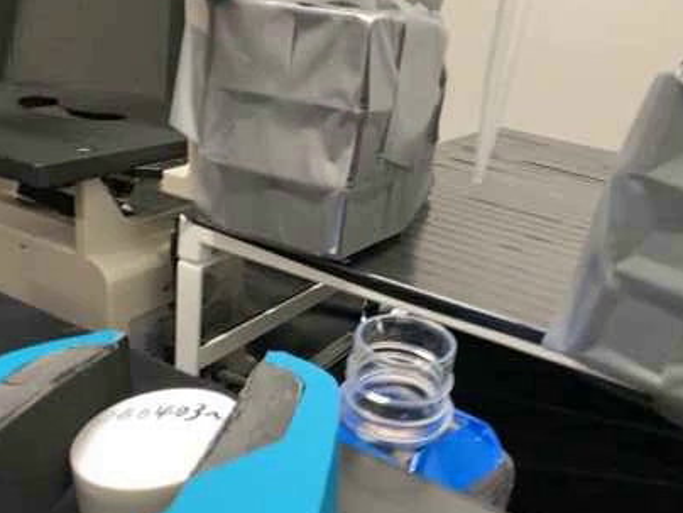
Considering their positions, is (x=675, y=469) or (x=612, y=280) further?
(x=675, y=469)

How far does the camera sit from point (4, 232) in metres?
0.458

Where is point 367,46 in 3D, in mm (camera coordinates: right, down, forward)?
(12, -89, 321)

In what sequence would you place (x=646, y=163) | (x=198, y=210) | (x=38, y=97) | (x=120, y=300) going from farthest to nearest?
(x=38, y=97), (x=120, y=300), (x=198, y=210), (x=646, y=163)

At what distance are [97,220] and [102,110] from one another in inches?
4.15

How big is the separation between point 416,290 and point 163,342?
19.1 centimetres

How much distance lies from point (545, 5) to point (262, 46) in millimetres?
504

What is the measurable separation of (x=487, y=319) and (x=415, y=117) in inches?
4.41

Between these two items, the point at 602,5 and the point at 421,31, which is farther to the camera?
the point at 602,5

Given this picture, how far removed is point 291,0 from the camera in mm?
374

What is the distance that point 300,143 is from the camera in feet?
1.127

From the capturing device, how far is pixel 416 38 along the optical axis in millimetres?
360

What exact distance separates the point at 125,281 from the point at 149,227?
3.8 cm

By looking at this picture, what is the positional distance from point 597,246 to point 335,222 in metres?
0.126

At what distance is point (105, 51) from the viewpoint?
89.4cm

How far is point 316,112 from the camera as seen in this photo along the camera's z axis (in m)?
0.336

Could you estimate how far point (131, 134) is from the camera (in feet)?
1.462

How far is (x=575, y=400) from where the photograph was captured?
481 millimetres

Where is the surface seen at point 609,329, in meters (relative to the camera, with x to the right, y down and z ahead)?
(0.100, 0.027, 0.268)

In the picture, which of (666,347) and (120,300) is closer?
(666,347)

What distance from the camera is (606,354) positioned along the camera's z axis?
27.0 centimetres

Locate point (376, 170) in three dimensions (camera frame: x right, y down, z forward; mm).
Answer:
(17, -41, 352)

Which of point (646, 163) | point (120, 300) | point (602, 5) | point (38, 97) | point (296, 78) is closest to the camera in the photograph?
point (646, 163)
